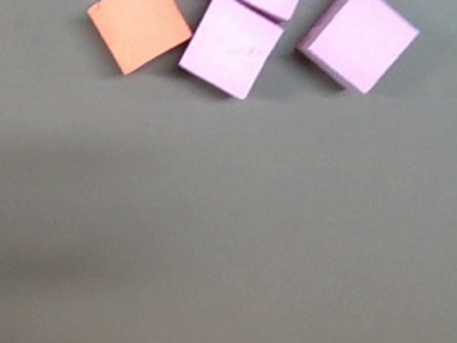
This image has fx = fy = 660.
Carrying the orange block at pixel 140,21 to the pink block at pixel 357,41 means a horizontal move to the right in the frame.
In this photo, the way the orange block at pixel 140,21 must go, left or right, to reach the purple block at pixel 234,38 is right.
